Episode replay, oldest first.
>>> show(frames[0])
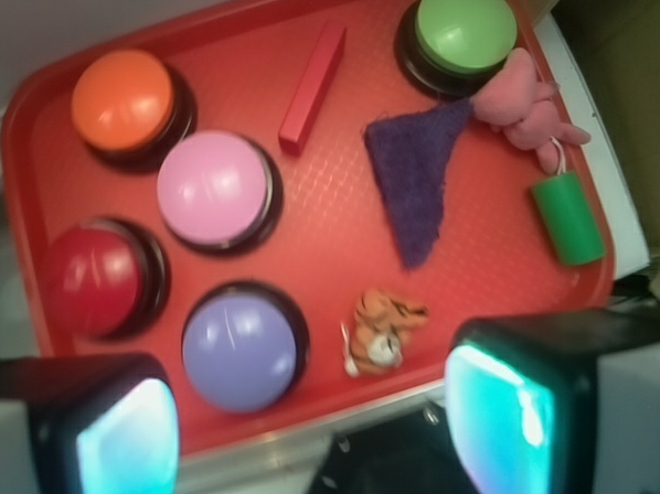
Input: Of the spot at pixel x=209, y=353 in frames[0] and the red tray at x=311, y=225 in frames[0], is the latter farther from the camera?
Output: Yes.
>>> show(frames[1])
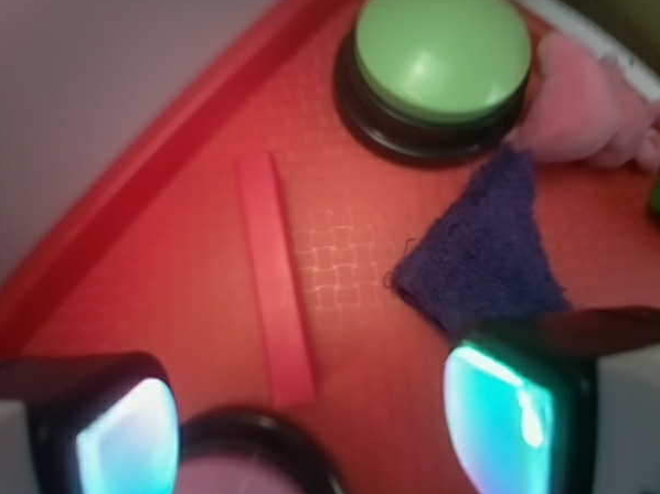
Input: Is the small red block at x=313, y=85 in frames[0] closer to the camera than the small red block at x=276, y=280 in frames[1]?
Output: No.
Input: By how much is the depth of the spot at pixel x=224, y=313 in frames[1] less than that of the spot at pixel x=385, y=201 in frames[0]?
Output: 106 mm.
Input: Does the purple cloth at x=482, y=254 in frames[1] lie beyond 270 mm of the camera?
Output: No.
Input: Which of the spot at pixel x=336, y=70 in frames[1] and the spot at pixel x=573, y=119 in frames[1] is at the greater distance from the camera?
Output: The spot at pixel x=336, y=70 in frames[1].
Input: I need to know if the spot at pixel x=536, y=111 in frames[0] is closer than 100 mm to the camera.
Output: No.
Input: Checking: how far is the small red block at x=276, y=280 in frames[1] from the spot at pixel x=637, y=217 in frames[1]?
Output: About 169 mm.
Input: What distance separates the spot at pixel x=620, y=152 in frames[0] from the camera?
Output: About 285 mm.
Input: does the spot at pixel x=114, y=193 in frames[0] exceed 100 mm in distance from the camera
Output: Yes.
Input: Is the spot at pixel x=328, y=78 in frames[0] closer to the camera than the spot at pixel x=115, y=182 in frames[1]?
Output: No.
